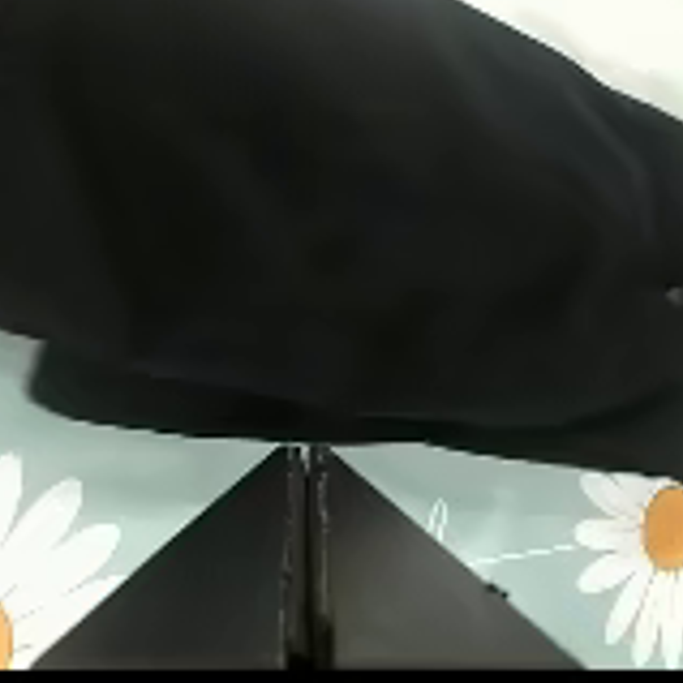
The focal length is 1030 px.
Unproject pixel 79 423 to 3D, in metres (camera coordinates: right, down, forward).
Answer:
(-0.083, 0.026, 0.328)

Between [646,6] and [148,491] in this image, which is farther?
[646,6]

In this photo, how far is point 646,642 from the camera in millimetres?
456

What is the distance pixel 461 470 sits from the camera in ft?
1.336

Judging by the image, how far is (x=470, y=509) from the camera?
0.408 meters

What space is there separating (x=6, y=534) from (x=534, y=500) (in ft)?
0.700

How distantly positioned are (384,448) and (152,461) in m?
0.092

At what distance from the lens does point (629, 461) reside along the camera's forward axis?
44.2 cm

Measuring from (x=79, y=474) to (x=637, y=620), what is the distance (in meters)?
0.260

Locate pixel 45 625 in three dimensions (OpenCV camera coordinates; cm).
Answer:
(-9.2, 8.8, 31.9)

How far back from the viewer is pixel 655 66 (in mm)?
473

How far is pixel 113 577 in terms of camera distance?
1.088ft

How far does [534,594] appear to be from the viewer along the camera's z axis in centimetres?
42.4

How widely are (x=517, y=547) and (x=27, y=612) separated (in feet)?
0.646

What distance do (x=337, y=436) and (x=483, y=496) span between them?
73mm

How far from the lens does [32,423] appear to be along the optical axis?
320 mm

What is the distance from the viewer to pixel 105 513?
1.086ft

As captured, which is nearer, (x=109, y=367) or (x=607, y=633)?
(x=109, y=367)

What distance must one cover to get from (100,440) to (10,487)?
0.104 ft

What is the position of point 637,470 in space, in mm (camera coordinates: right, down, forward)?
(128, 56, 448)

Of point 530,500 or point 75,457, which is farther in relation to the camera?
point 530,500
